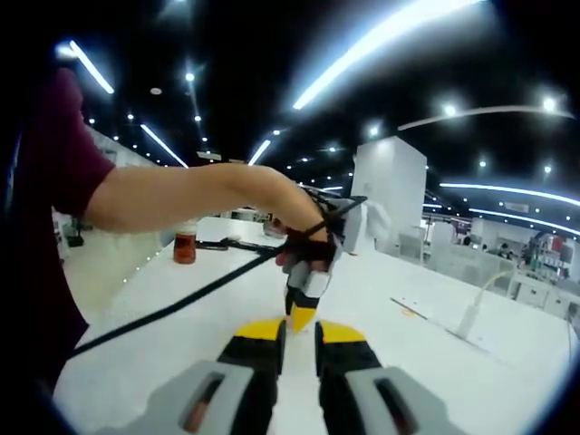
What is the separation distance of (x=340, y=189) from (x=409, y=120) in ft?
8.815

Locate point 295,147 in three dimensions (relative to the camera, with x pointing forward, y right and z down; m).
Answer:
(4.286, -0.038, -2.014)

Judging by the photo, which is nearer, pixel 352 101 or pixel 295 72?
pixel 295 72

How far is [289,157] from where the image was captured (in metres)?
4.909

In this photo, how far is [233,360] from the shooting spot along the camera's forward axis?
6.8 cm

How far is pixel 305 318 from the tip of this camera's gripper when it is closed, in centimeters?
12.0

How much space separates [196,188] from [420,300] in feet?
1.728

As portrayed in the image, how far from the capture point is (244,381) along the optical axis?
2.12 inches

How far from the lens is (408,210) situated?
2.899m

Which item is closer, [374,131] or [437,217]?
[374,131]

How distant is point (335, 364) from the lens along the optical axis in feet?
0.222

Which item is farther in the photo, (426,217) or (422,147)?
(426,217)

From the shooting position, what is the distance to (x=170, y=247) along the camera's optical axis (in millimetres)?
488

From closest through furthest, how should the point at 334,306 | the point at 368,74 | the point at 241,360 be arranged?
the point at 241,360 → the point at 334,306 → the point at 368,74

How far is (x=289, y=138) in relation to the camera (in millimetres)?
3879

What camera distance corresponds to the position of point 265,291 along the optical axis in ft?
1.183

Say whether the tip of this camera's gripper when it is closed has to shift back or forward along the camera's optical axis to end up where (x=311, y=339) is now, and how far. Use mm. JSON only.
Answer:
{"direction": "forward", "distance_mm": 101}

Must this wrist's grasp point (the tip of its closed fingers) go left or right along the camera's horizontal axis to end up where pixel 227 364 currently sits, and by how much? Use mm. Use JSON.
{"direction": "left", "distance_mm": 41}

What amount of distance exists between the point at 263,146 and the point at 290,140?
0.760m

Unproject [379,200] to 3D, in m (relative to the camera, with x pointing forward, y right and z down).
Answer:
(2.903, 1.339, -0.495)

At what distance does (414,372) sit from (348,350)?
0.599 feet

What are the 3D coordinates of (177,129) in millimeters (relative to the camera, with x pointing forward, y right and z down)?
(3295, -2773, -2350)

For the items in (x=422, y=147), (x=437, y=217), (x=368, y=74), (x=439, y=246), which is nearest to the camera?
(x=439, y=246)

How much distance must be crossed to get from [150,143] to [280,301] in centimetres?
542.4

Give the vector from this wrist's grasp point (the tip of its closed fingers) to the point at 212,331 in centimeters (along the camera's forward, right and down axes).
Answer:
(7.5, -12.0, 7.3)

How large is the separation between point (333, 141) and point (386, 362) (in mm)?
4191

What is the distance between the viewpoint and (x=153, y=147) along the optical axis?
3.665 m
